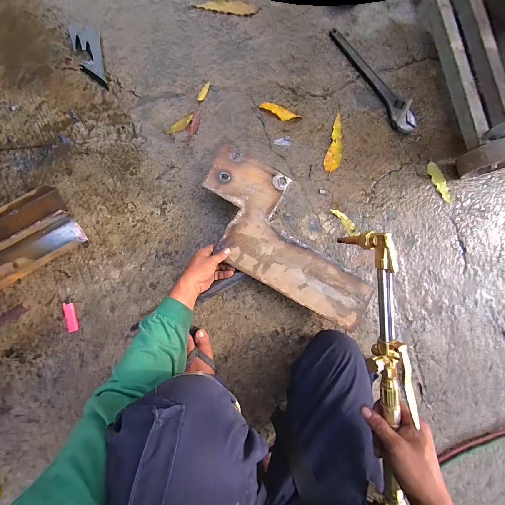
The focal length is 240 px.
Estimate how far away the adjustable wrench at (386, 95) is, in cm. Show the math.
Edge pixels: (334, 28), (407, 134)
Actual size parallel to the image plane ≈ 38.2 cm
Size in pixels = sqrt((407 - 334)^2 + (134 - 28)^2) = 129 px
Distance = focal length * actual size / size in pixels = 240 * 38.2 / 129 = 71.1 cm
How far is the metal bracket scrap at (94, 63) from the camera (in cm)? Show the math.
Edge pixels: (70, 24), (107, 89)
Actual size parallel to the image plane ≈ 20.1 cm
Size in pixels = sqrt((107 - 70)^2 + (89 - 24)^2) = 75 px
Distance = focal length * actual size / size in pixels = 240 * 20.1 / 75 = 64.3 cm
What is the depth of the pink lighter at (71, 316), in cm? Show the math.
Edge pixels: (67, 300), (74, 332)
Actual size parallel to the image plane ≈ 7.8 cm
Size in pixels = sqrt((74 - 67)^2 + (332 - 300)^2) = 33 px
Distance = focal length * actual size / size in pixels = 240 * 7.8 / 33 = 56.7 cm
